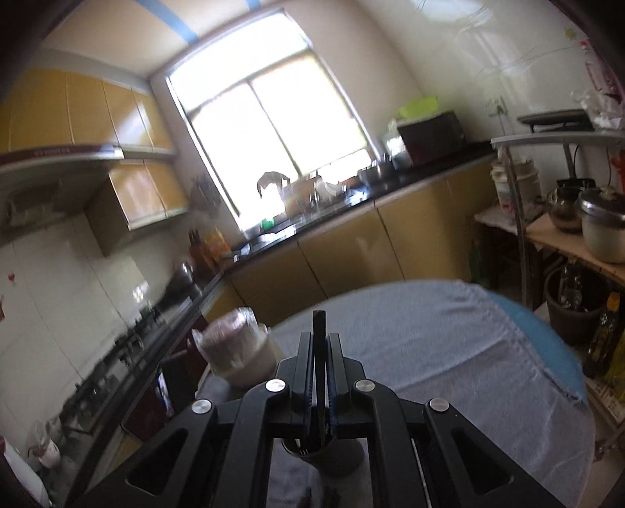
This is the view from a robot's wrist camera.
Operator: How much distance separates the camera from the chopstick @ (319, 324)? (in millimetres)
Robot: 128 mm.
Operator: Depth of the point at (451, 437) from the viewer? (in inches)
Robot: 2.0 in.
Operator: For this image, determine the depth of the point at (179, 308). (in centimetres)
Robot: 89.9 cm.
